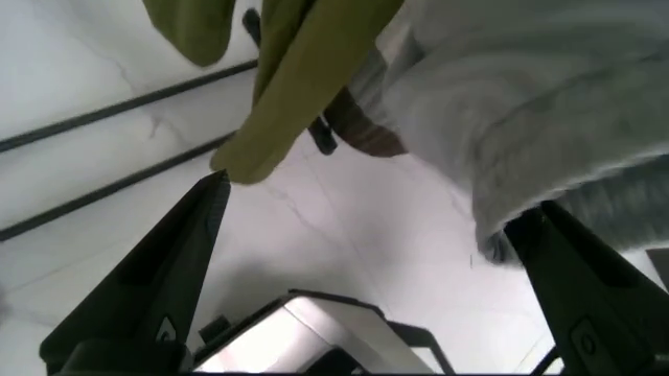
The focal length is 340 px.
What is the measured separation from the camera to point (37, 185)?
0.592m

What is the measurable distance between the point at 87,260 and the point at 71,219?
0.079m

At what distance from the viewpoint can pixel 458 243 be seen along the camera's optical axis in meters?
0.975

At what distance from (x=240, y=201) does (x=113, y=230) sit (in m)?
0.244

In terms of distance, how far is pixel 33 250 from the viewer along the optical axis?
1.876 ft

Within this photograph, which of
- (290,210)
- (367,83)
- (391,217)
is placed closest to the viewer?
(367,83)

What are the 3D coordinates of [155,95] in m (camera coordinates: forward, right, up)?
(0.711, -0.374, 0.199)

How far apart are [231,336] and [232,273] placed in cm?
24.5

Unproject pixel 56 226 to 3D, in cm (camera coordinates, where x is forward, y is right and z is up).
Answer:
(59.2, -48.7, -6.5)

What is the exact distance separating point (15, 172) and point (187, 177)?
0.279m

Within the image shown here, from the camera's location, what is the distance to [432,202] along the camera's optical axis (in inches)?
38.36

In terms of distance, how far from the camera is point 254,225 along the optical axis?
741 mm

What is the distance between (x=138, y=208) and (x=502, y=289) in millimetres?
986

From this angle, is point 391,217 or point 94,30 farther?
point 391,217

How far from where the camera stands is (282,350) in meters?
0.480

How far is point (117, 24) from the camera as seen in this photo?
0.716m

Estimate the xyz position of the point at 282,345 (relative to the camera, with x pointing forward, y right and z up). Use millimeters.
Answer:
(481, -70, -222)

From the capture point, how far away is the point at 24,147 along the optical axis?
596mm

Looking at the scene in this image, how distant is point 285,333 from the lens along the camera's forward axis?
1.586ft

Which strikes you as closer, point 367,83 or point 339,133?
point 367,83

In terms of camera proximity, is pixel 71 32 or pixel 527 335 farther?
pixel 527 335

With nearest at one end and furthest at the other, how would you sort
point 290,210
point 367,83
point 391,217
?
point 367,83 < point 290,210 < point 391,217

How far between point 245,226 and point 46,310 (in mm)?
360
